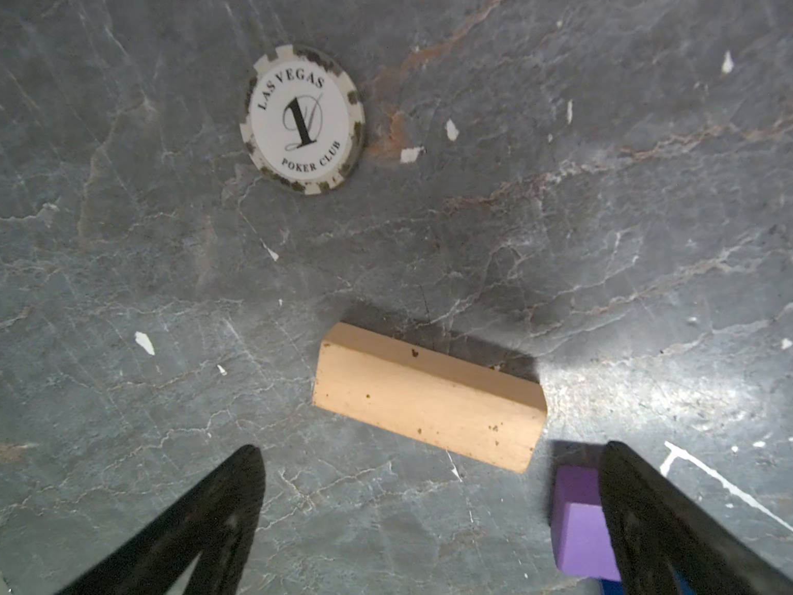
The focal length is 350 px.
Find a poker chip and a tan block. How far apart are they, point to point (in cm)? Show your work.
Poker chip: at (304, 121), depth: about 10.6 cm
Tan block: at (428, 397), depth: about 11.3 cm
Difference in the image plane: about 8.9 cm
Depth difference = 11.3 - 10.6 = 0.7 cm
Total distance = sqrt(difference in the image plane^2 + depth difference^2) = sqrt(8.9^2 + 0.7^2) = 8.9 cm
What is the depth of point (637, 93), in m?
0.095
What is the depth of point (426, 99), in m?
0.103
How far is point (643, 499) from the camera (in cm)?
7.6
